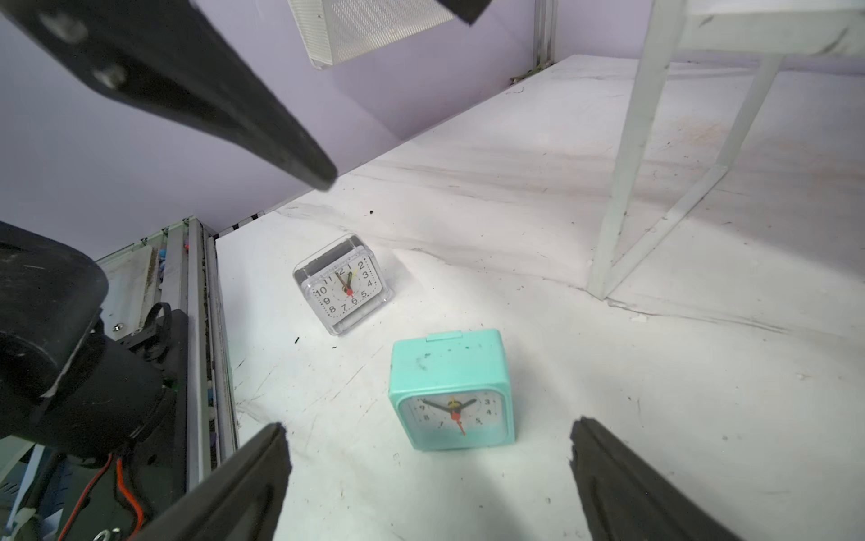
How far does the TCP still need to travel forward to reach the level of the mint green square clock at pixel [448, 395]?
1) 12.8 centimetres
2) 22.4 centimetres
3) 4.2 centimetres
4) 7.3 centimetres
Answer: 3) 4.2 centimetres
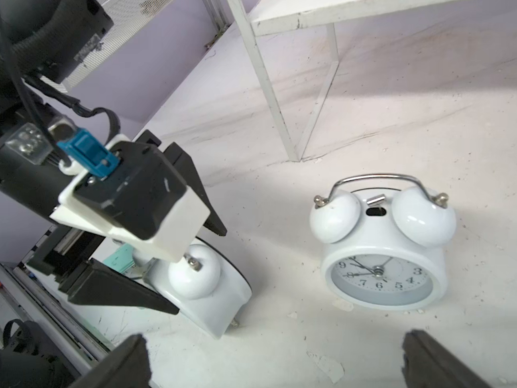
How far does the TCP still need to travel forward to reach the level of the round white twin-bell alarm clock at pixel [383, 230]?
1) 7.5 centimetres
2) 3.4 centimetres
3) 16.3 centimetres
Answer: 1) 7.5 centimetres
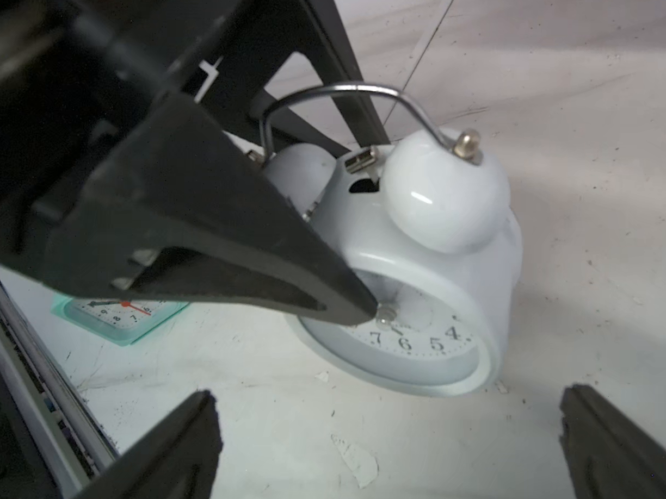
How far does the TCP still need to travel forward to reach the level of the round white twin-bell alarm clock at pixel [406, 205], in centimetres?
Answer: 2.0 centimetres.
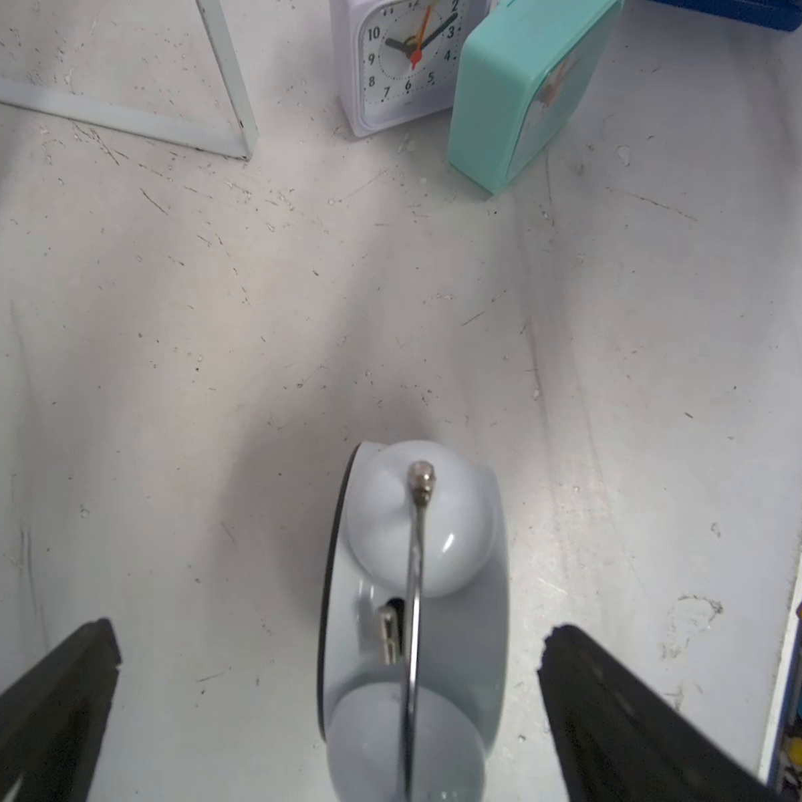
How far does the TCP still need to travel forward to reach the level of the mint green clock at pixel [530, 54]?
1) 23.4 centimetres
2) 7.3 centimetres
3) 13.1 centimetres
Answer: 3) 13.1 centimetres
